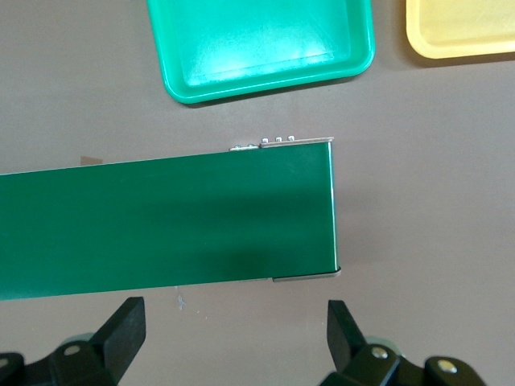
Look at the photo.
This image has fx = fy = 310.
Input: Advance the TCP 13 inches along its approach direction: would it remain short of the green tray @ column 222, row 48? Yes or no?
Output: No.
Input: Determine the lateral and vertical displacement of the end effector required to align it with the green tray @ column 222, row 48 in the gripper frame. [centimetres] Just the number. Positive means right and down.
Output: (-3.3, -21.3)
